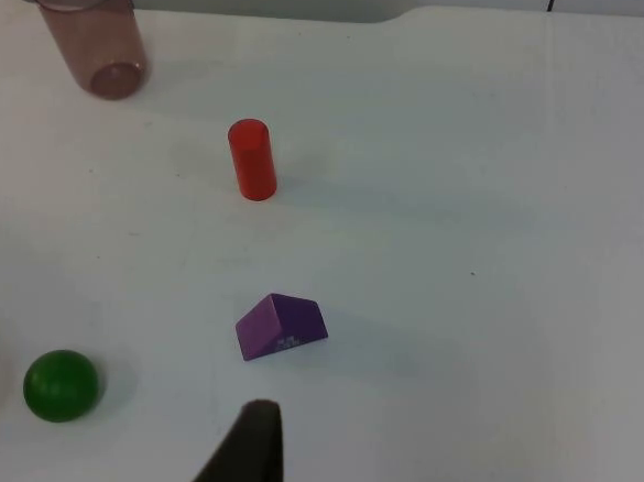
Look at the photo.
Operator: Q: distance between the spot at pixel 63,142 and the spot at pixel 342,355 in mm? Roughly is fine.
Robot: Roughly 303 millimetres
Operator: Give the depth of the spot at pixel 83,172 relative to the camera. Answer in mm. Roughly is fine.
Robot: Roughly 543 millimetres
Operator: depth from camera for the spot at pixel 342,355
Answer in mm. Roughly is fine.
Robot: Roughly 442 millimetres
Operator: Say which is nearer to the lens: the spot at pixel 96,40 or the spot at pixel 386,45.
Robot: The spot at pixel 96,40
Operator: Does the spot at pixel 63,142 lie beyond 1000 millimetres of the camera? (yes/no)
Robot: No
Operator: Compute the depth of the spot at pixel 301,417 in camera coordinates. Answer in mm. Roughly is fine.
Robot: Roughly 419 millimetres
